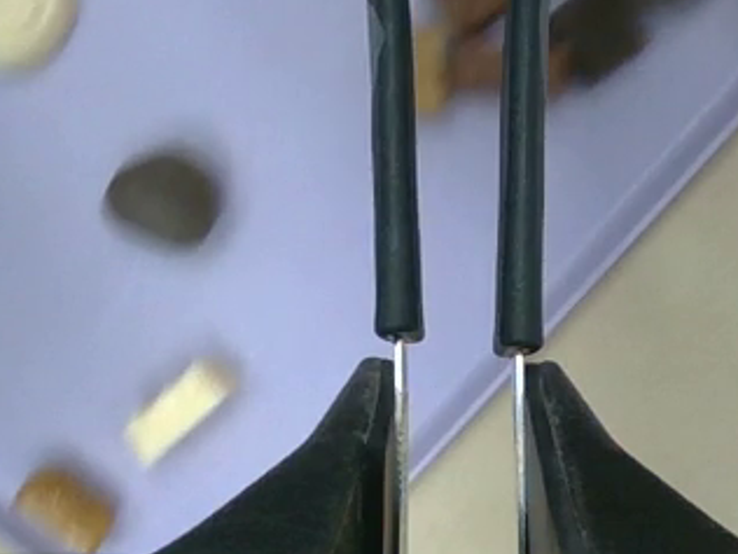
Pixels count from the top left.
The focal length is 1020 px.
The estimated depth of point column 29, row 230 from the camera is 34.3 cm.
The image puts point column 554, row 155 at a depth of 32.4 cm.
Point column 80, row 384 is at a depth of 35.1 cm.
